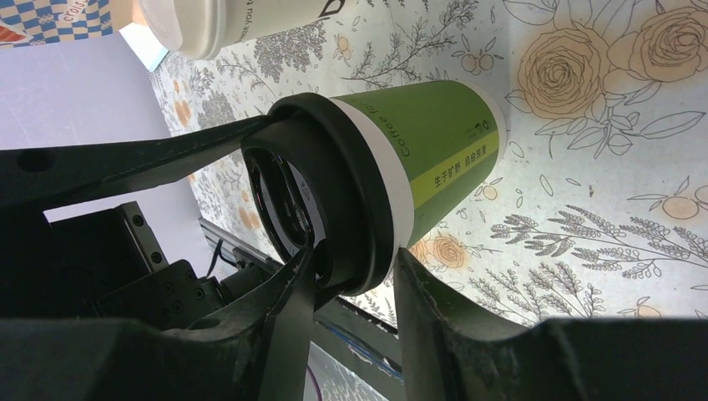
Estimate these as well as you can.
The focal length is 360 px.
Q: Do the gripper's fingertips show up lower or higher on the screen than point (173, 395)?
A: higher
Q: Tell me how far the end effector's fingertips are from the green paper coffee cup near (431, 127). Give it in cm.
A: 6.1
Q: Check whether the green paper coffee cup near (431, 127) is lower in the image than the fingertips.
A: no
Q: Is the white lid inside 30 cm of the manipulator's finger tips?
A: yes
